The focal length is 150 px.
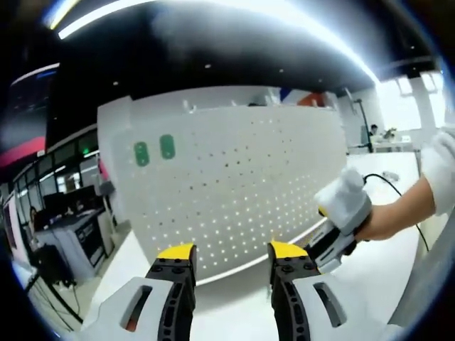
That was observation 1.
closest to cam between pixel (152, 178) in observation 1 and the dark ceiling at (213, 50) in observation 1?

Pixel (152, 178) in observation 1

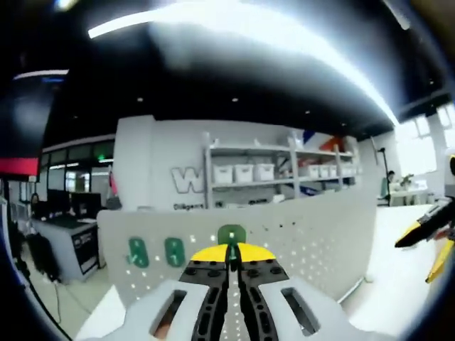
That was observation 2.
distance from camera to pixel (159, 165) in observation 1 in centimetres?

25.5cm

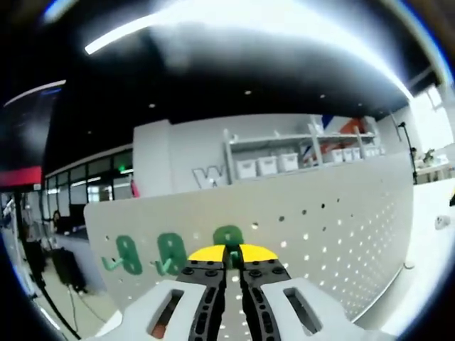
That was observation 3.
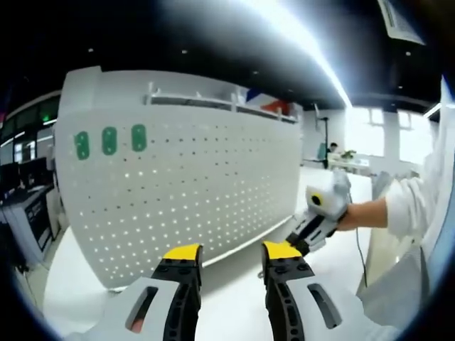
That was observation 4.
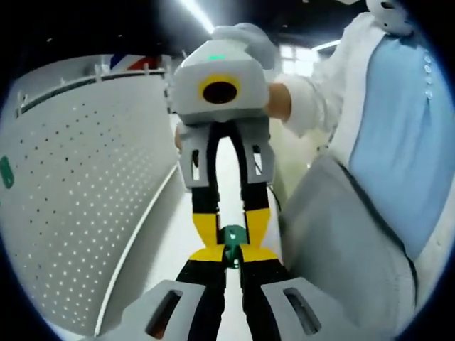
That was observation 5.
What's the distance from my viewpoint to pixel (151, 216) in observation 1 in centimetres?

25.1cm

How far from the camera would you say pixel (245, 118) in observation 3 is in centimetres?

285.4cm

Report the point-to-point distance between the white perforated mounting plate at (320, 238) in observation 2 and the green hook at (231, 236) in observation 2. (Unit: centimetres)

21.7cm

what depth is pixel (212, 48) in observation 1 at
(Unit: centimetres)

165.6cm

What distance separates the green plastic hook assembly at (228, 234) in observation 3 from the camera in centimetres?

12.3cm

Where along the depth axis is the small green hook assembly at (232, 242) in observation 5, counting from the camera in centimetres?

11.7cm

